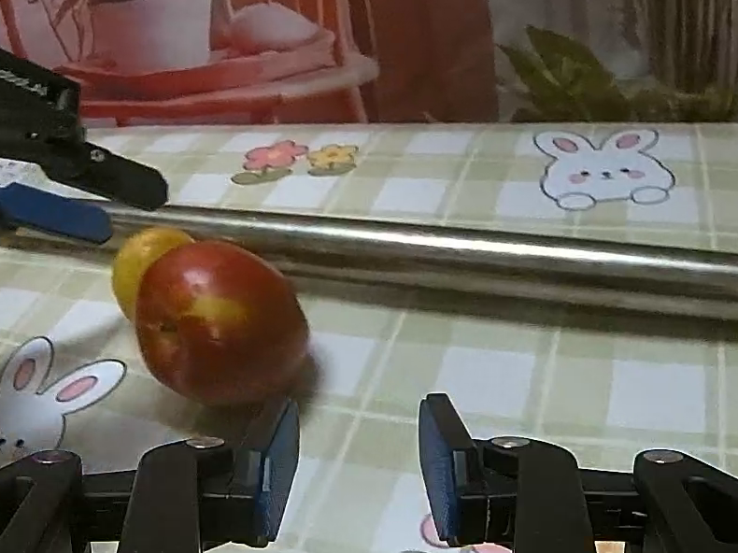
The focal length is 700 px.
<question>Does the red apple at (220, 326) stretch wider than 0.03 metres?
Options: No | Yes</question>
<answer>Yes</answer>
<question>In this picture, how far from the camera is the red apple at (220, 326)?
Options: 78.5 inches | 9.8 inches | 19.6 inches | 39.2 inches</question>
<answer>9.8 inches</answer>
